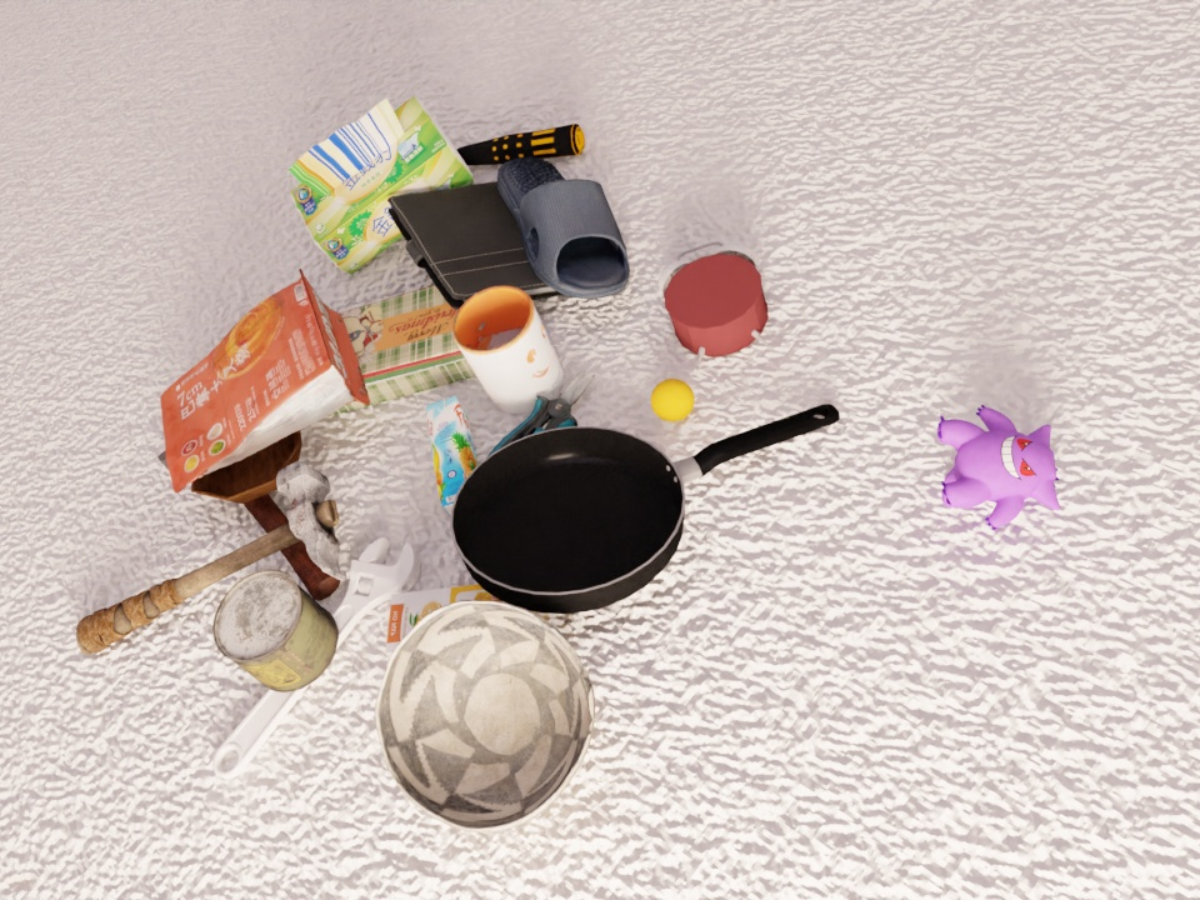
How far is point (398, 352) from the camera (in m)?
1.206
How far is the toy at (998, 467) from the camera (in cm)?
90.1
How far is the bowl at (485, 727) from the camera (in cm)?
92.7
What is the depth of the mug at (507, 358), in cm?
112.6
